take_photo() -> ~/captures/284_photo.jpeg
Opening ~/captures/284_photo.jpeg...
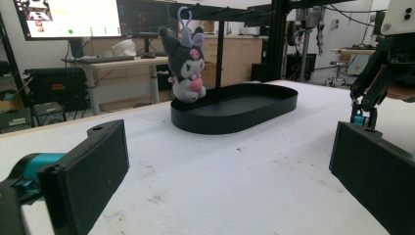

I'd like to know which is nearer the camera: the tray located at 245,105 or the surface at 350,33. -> the tray located at 245,105
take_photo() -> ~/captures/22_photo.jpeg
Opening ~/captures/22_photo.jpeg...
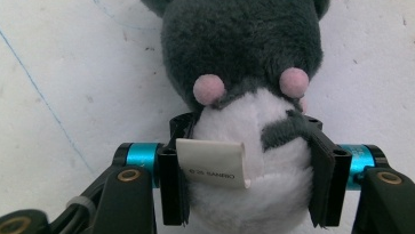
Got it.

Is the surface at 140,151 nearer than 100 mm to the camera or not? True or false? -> true
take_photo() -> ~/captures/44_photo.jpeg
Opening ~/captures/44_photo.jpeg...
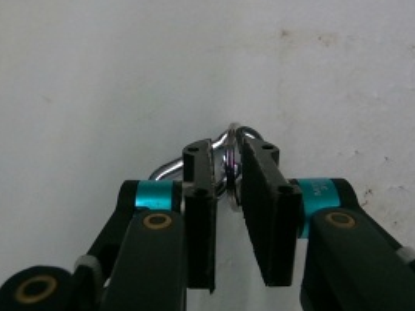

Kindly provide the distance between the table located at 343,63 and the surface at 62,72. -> about 117 mm
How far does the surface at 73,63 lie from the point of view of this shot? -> about 141 mm
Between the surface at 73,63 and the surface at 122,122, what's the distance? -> about 36 mm
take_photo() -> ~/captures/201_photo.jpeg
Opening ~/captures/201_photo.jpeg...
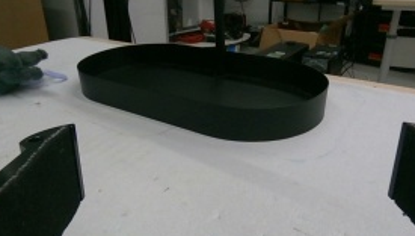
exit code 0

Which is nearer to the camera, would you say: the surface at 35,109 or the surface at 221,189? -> the surface at 221,189
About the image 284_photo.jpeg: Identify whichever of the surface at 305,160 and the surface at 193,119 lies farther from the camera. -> the surface at 193,119
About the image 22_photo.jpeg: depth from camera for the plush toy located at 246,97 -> about 68 mm
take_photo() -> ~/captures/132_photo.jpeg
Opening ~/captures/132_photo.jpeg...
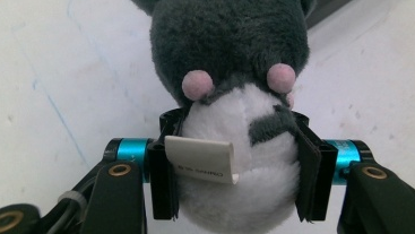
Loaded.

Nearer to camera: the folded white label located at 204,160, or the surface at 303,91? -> the folded white label located at 204,160
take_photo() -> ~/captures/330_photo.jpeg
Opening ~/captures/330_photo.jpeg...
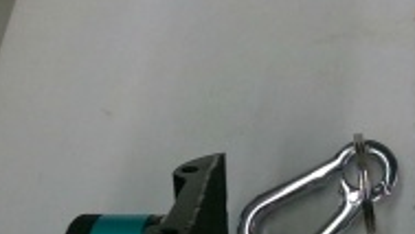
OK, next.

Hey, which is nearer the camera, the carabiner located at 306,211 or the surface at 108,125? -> the carabiner located at 306,211
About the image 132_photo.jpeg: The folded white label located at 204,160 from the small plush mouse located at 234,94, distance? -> about 20 mm
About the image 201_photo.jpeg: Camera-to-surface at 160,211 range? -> about 195 mm
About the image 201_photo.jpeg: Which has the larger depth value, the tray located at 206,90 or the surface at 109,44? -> the surface at 109,44
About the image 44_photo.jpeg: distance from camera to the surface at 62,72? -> about 140 mm
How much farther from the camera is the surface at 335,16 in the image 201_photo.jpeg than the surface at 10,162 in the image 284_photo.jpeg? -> 2760 mm
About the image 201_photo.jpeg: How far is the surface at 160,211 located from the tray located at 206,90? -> about 206 mm
